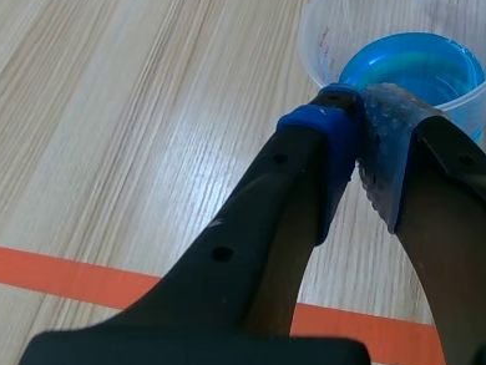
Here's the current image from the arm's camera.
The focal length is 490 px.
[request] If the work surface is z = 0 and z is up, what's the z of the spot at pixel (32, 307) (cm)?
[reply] 0.0 centimeters
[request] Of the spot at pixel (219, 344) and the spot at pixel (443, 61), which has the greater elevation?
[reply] the spot at pixel (219, 344)
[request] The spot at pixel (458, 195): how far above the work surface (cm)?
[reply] 17.1 centimeters
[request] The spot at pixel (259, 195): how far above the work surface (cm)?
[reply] 18.0 centimeters
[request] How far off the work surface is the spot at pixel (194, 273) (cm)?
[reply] 19.0 centimeters
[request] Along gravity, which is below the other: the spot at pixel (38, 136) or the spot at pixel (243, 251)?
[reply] the spot at pixel (38, 136)
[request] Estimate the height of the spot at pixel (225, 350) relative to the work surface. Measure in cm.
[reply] 20.5 centimeters
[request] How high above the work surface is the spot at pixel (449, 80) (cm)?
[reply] 3.7 centimeters
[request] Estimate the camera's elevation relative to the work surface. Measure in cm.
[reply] 25.2 centimeters
